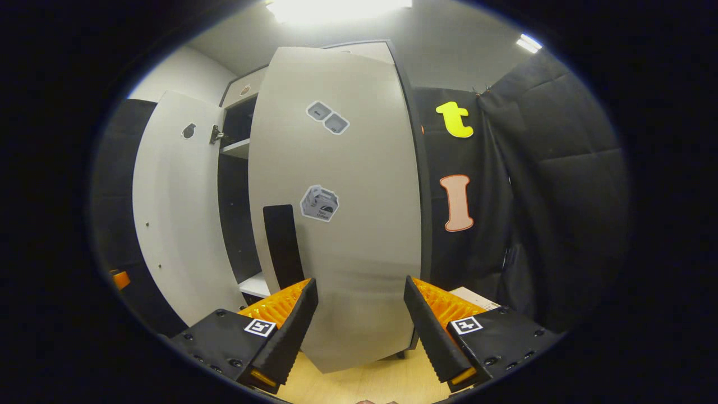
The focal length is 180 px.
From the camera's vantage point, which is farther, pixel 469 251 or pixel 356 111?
pixel 469 251

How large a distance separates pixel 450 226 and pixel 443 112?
727 millimetres

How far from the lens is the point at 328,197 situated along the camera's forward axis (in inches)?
10.31

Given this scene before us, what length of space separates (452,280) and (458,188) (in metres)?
0.573

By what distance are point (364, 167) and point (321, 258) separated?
174mm

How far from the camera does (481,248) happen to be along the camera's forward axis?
2.592 ft

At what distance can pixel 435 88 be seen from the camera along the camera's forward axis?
81.3 centimetres

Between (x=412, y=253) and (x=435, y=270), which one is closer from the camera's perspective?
(x=412, y=253)

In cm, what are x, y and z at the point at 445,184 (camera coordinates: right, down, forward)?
(42.4, -12.0, 81.8)

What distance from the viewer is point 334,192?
262mm

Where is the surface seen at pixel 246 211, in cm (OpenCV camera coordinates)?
(-36.5, 1.9, 49.2)

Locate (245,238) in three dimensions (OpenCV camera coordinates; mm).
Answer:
(-358, 114, 469)

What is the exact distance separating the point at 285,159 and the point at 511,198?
3.411 feet

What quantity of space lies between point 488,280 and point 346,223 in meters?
1.023

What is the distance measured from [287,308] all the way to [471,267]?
1018 mm

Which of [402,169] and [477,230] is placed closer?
[402,169]

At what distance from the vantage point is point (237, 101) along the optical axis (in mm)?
367

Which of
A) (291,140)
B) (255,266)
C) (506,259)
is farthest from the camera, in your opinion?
(506,259)

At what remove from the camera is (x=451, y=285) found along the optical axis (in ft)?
2.703

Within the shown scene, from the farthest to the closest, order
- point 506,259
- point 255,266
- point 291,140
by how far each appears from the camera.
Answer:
point 506,259 > point 255,266 > point 291,140

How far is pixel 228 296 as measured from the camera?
0.331 metres

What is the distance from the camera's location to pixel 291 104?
0.252 m

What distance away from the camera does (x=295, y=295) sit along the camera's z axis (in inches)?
4.68
